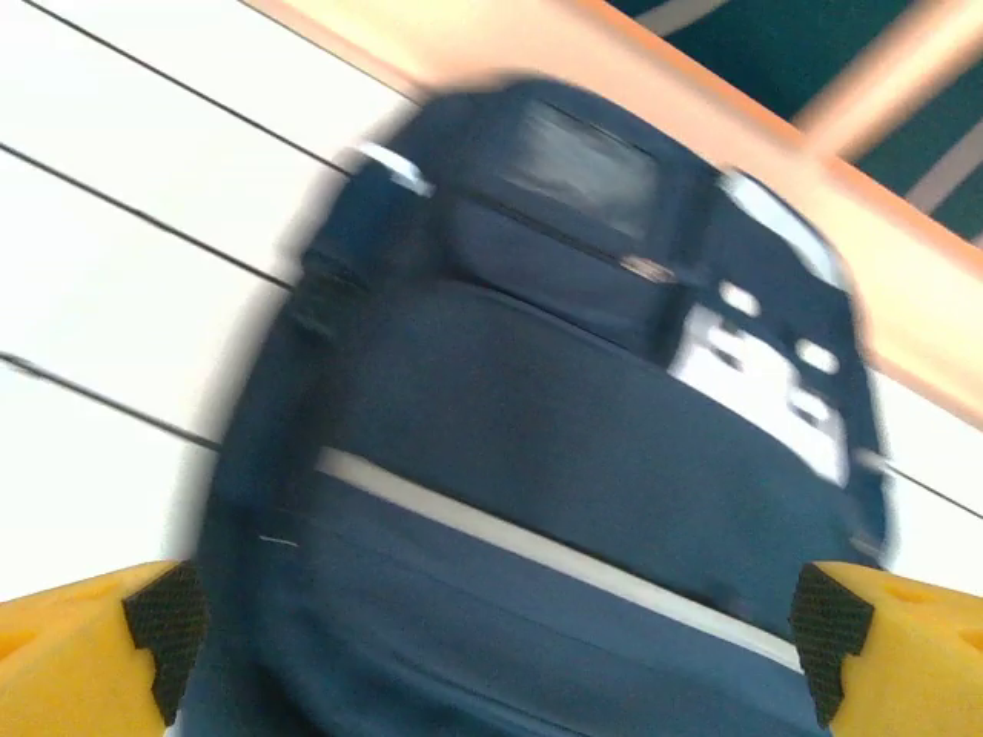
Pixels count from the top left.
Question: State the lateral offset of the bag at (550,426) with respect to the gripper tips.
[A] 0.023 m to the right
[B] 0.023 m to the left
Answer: A

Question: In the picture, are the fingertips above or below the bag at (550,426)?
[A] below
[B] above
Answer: A

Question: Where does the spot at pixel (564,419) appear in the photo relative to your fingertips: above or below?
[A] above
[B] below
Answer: A

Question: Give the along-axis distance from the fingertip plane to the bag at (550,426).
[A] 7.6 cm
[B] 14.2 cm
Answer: B

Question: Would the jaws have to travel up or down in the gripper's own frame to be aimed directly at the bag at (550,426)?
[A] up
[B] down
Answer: B

